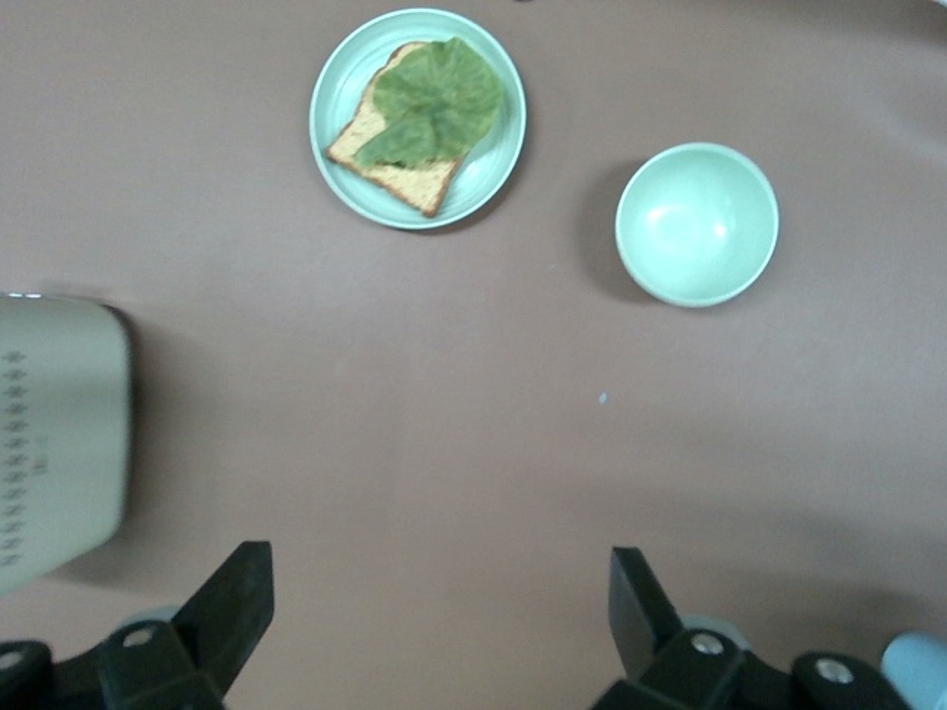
Can you tell whether the green bowl is broader than 30 centimetres?
Answer:
No
How far is the green bowl located at (x=699, y=213) to the plate located at (x=370, y=45)? Use a full sentence.
Answer:
The straight-line distance between the green bowl located at (x=699, y=213) and the plate located at (x=370, y=45) is 34.3 centimetres.
